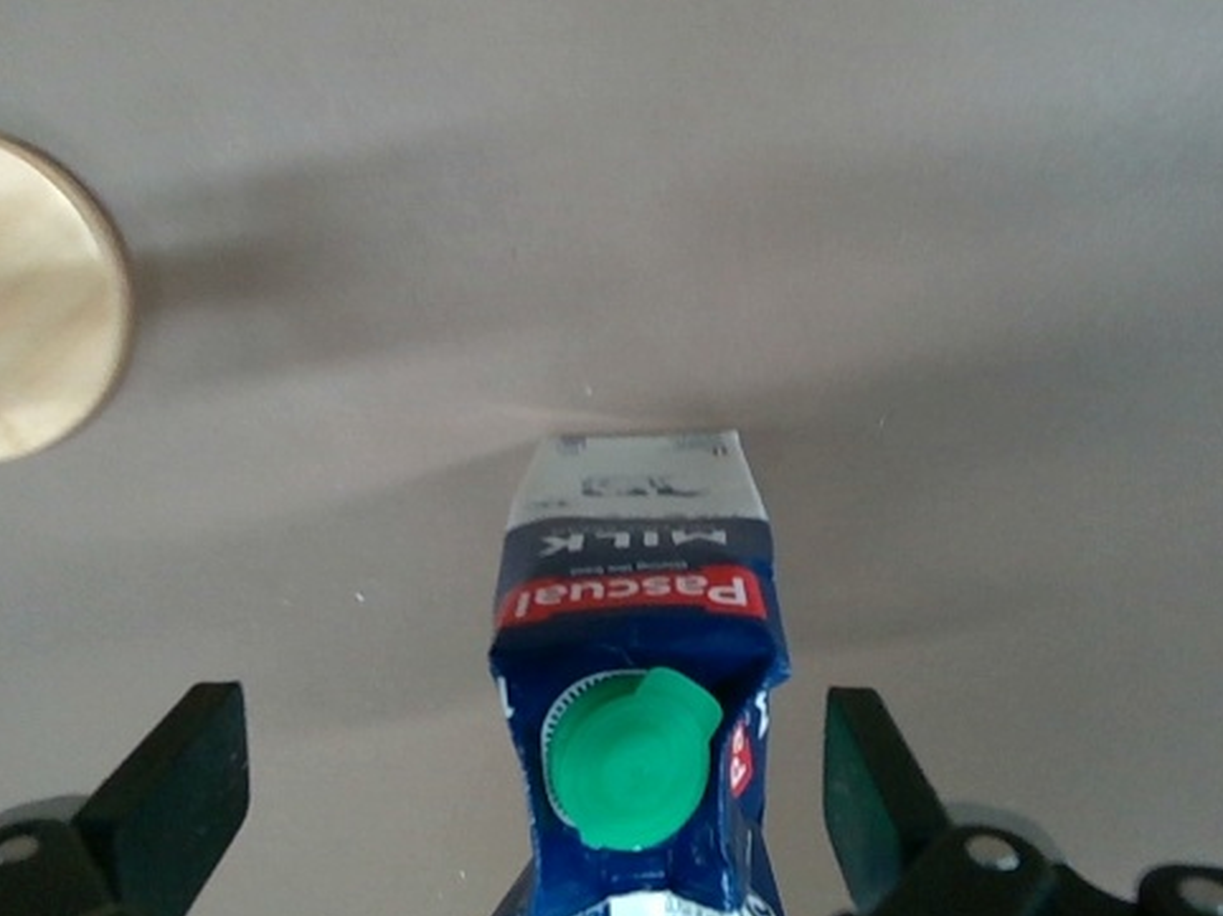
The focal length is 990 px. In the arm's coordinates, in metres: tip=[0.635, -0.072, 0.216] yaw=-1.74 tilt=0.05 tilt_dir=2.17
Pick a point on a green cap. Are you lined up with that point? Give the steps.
Green cap: pixel (630, 744)
Where the gripper would land: (544, 698)
Error right in the picture ≈ 0.015 m
Error up in the picture ≈ -0.006 m
Picture right, in the arm's axes = (cos(yaw), sin(yaw)) = (cos(-1.74), sin(-1.74)) = (-0.168, -0.986)
Picture up, in the arm's axes = (-sin(yaw), cos(yaw)) = (0.986, -0.168)
Move = error right · picture right + error up · picture up = 0.015 · (-0.168, -0.986) + (-0.006) · (0.986, -0.168) = (-0.008, -0.014) m
Target = tip + move = (0.635, -0.072) + (-0.008, -0.014) = (0.627, -0.086) m
Length of the move = √((-0.008)² + (-0.014)²) = 0.016 m
Lined up (within 0.02 m)? 0.016 < 0.02, so yes
